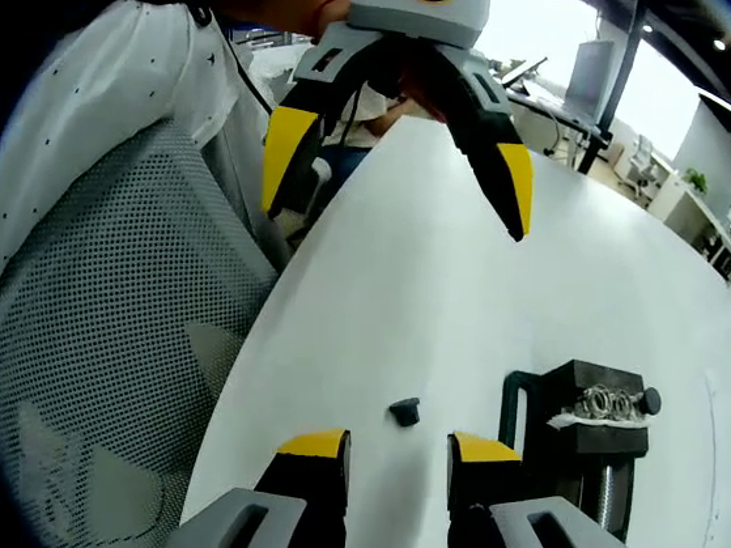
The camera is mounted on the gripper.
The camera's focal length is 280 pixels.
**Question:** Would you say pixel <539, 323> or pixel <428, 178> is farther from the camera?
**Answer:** Pixel <428, 178>.

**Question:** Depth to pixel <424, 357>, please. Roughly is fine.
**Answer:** 18cm.

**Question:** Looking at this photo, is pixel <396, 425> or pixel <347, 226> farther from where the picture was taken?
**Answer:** Pixel <347, 226>.

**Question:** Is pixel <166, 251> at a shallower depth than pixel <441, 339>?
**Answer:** Yes.

